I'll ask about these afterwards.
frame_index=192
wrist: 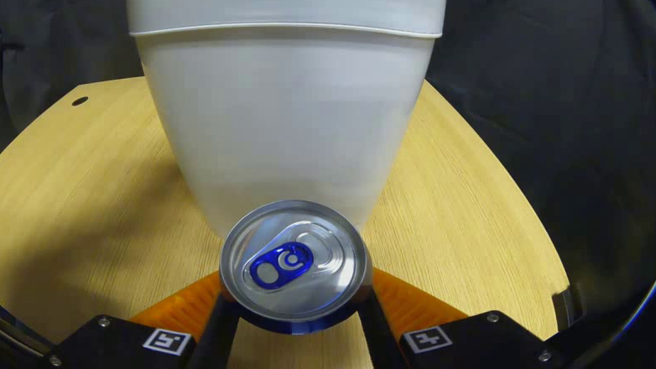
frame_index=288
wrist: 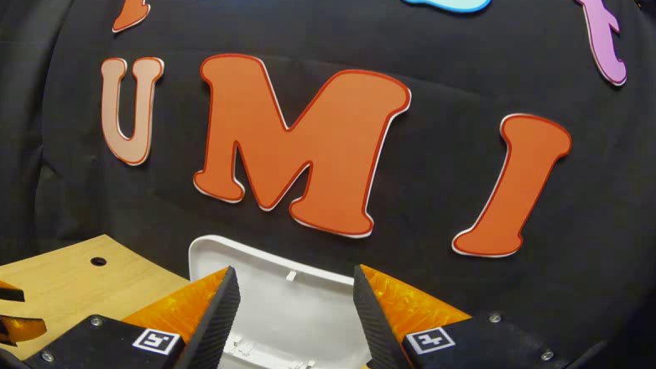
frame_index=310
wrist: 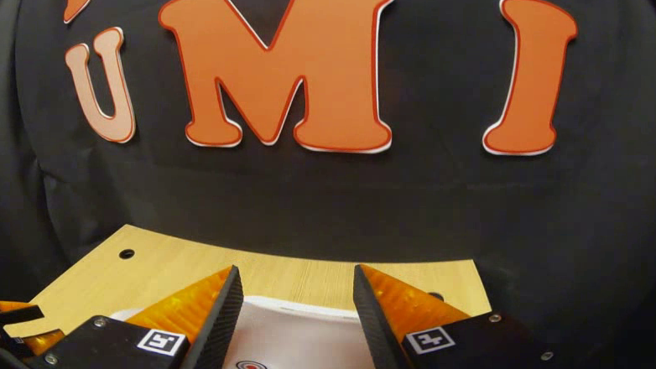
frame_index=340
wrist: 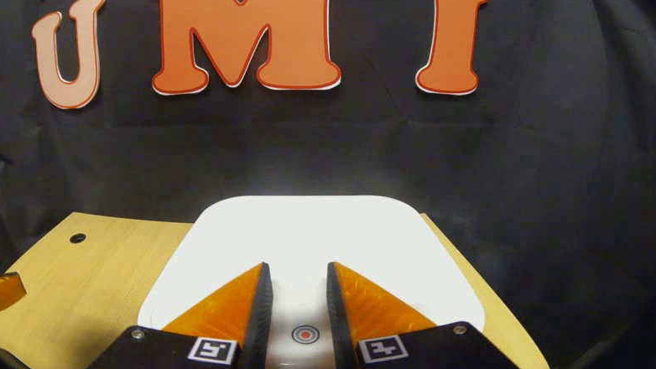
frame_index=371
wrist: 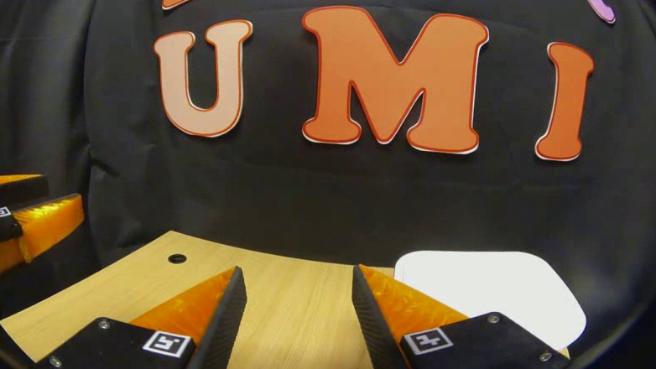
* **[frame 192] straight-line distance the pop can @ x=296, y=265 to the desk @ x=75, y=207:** 29 cm
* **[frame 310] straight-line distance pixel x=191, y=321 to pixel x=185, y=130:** 43 cm
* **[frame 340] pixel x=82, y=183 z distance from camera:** 48 cm
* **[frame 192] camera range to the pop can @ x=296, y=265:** 11 cm
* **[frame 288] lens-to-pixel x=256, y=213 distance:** 47 cm
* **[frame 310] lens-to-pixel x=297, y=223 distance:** 53 cm
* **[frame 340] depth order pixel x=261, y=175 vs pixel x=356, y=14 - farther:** Pixel x=261, y=175
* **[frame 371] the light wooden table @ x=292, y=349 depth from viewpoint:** 42 cm
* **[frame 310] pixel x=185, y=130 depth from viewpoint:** 42 cm
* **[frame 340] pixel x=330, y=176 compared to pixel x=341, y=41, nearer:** Pixel x=341, y=41
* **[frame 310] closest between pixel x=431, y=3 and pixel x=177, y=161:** Pixel x=431, y=3
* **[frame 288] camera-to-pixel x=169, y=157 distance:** 47 cm
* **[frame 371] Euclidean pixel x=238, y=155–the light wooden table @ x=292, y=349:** 51 cm
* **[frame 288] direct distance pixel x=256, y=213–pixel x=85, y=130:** 55 cm
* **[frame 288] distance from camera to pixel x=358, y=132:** 38 cm
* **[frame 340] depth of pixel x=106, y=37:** 30 cm
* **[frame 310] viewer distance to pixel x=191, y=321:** 9 cm
